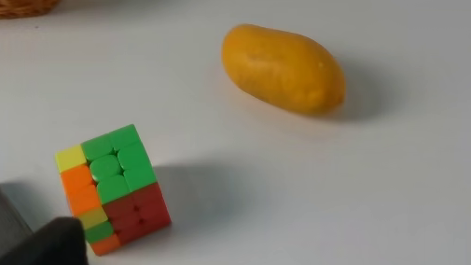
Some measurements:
Measure the sideways offset of the cube from the jaws. A rough figure will do. Spell it out.

Left ten centimetres.

Estimate how much forward motion is left before the fingertips come level with the block. A rough figure will do. Spell it out.

Twenty-three centimetres.

how far ahead of the gripper tips is the cube along its axis
A rough figure will do. Spell it out.

Twenty-one centimetres.

Is the block to your left, gripper-wise?

Yes.

